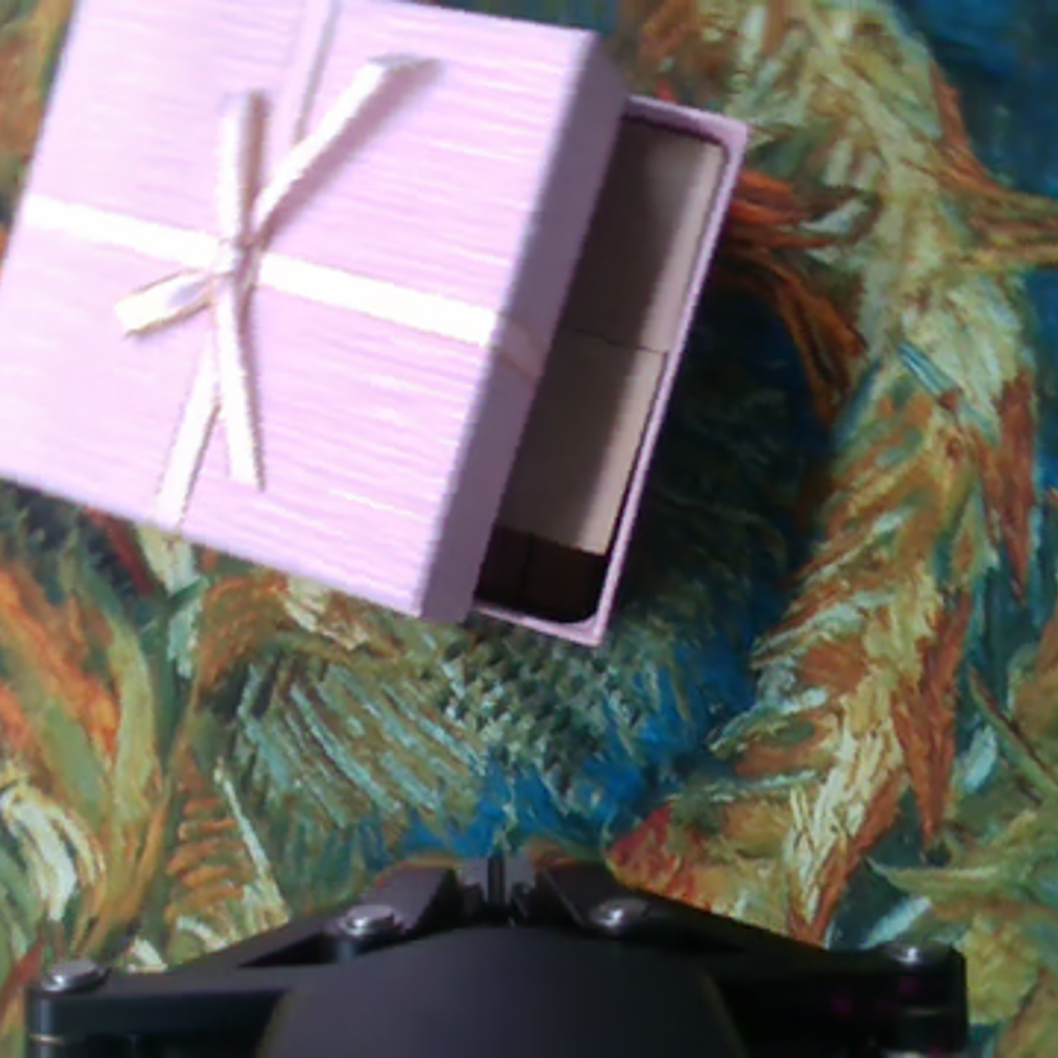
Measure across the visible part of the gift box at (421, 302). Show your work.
Physical span ≈ 18.7 cm
Edge pixels: (25, 196), (672, 370)
Span in pixels = √((672 - 25)² + (370 - 196)²) = 670 px
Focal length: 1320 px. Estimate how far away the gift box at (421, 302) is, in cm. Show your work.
Distance from the camera = focal length · physical span / span in pixels = 1320 · 18.7 / 670 = 36.8 cm
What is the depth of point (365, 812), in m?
0.430
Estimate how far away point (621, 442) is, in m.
0.362
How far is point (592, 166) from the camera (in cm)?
34.5
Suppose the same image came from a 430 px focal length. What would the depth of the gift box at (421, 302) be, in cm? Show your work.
Distance from the camera = focal length · physical span / span in pixels = 430 · 18.7 / 670 = 12.0 cm
